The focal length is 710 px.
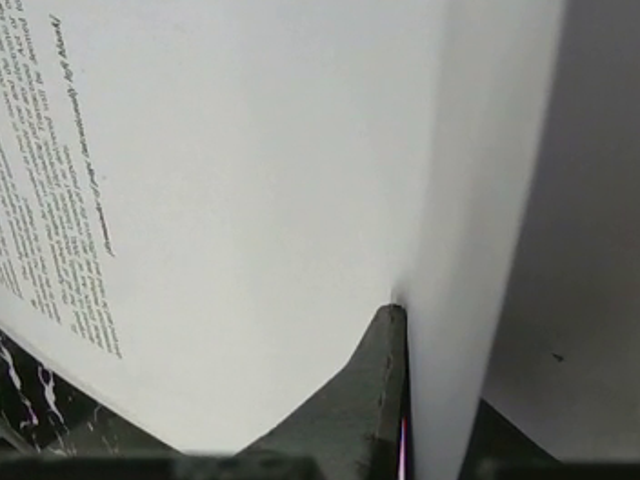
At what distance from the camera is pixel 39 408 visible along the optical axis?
0.366 m

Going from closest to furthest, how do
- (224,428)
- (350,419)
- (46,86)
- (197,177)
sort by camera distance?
(350,419) < (197,177) < (46,86) < (224,428)

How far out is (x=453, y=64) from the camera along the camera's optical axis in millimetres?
108

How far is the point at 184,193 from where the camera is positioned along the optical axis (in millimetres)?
167

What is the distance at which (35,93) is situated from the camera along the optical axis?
186mm

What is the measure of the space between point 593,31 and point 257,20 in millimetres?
62

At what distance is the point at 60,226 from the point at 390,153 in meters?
0.124

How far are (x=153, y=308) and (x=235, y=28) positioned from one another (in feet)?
0.303

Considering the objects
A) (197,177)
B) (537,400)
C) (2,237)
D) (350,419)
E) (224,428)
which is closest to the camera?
(350,419)

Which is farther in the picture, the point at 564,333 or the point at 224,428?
the point at 224,428

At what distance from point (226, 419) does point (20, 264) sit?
92 mm

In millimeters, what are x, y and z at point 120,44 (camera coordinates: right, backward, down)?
(-41, -156, -41)

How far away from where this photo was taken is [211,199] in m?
0.161

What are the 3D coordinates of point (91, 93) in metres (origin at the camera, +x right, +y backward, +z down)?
(-0.052, -0.171, -0.034)

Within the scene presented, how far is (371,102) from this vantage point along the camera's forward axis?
121mm

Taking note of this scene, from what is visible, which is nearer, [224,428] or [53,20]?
[53,20]

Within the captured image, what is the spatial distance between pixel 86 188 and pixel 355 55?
0.101 m

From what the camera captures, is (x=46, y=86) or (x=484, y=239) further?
(x=46, y=86)

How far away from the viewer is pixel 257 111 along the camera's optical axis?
139mm

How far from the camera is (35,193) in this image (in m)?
0.213

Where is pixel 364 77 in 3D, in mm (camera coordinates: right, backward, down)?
(8, -120, -27)

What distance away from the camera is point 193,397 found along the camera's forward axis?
8.22 inches
